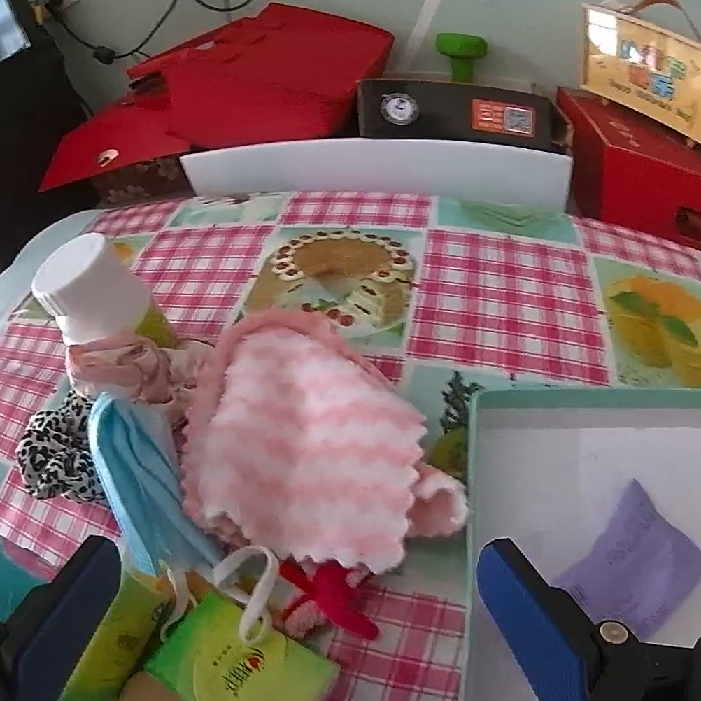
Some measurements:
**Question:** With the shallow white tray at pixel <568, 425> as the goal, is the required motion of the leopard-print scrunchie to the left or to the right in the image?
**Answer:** Right

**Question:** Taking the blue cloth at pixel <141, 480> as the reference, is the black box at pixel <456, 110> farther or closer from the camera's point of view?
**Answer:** Farther

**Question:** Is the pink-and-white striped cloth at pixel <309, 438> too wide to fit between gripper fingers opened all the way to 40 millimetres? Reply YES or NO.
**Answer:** YES

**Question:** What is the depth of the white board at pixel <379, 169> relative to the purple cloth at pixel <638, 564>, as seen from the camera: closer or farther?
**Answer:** Farther

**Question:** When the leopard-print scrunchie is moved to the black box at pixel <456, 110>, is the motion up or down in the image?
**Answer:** Up

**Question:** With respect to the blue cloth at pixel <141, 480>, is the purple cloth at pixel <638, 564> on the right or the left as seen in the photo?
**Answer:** Right

